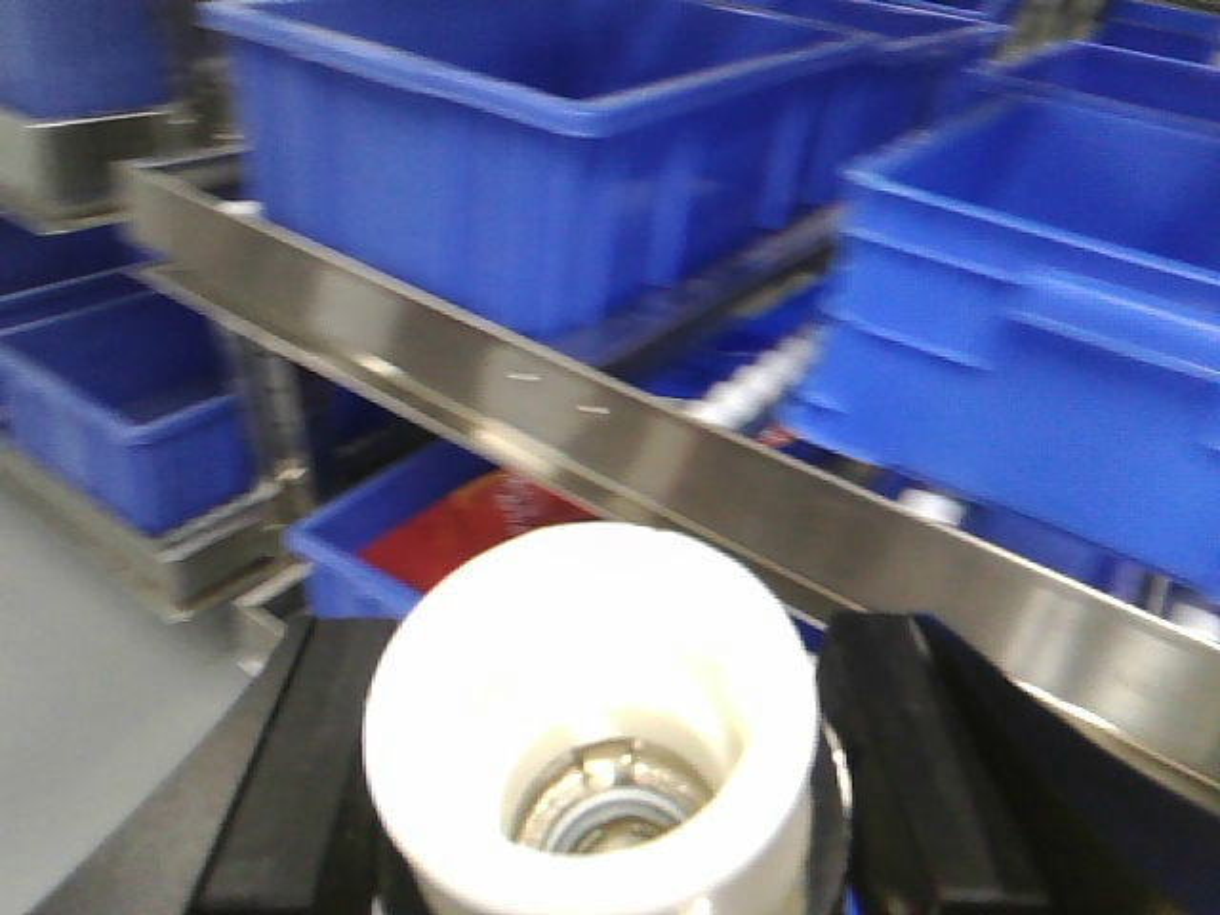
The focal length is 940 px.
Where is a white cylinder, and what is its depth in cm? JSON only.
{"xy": [593, 668], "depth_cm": 11.5}
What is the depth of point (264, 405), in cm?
110.7
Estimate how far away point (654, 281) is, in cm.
72.9
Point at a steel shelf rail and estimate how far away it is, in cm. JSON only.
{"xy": [668, 467], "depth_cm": 60.0}
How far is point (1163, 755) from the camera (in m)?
0.495
